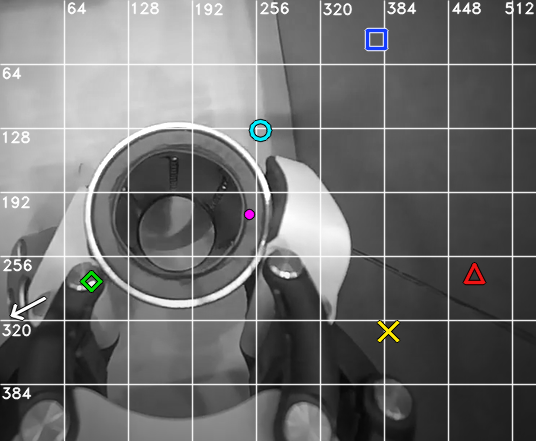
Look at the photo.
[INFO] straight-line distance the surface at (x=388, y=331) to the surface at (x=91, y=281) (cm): 10.6
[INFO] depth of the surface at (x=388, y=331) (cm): 13.7
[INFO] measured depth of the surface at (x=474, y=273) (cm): 9.2
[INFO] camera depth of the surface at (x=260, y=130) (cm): 17.1
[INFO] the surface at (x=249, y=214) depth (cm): 9.1
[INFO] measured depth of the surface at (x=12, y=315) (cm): 15.1
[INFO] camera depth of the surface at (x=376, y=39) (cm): 10.4
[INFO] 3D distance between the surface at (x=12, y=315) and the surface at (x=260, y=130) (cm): 15.4
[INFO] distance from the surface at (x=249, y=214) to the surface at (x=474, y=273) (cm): 5.5
